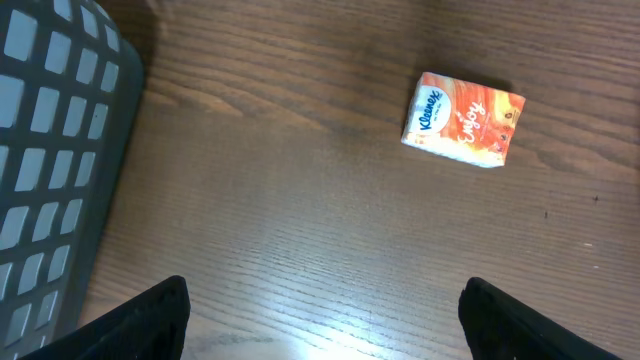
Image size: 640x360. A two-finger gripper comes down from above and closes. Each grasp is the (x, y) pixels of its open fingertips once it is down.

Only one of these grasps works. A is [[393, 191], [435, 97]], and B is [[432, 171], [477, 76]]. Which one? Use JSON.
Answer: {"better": "B", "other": "finger_hits_object"}

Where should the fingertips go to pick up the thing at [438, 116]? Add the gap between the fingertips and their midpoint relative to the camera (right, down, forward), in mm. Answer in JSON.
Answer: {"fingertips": [[439, 170], [468, 77]], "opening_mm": 76, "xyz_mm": [103, -44, 254]}

